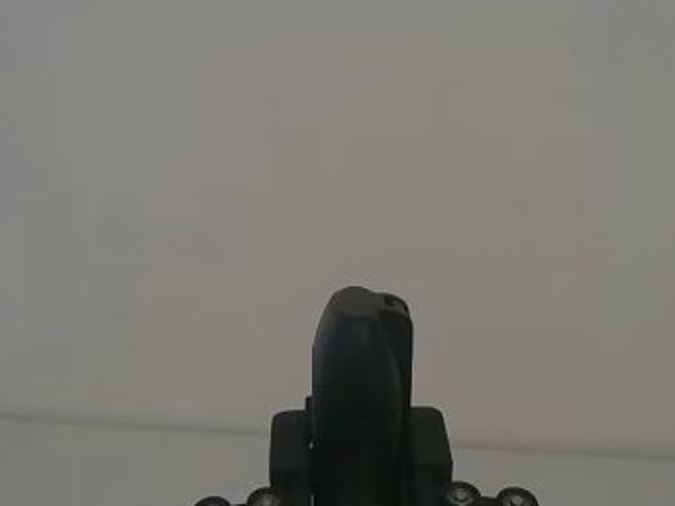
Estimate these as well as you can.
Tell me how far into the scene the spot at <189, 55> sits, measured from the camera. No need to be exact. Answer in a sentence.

Measured from the camera, the spot at <189, 55> is 50 centimetres away.

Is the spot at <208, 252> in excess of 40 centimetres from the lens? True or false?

True

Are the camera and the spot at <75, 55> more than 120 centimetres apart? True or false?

False

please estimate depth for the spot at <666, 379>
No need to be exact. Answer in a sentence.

The distance from the camera to the spot at <666, 379> comes out to 51 centimetres.

